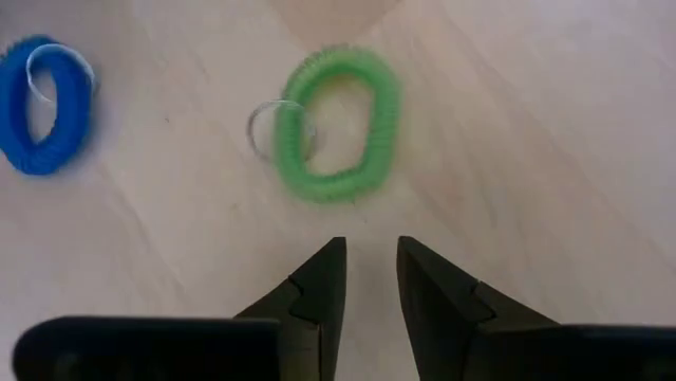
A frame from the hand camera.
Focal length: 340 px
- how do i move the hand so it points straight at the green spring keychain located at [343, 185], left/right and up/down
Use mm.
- Left: 9 mm, up: 16 mm
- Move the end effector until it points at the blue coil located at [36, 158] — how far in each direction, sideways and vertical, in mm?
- Left: 138 mm, up: 21 mm
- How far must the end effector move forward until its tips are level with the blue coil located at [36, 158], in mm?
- About 41 mm
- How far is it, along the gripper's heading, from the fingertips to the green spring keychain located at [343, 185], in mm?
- About 21 mm
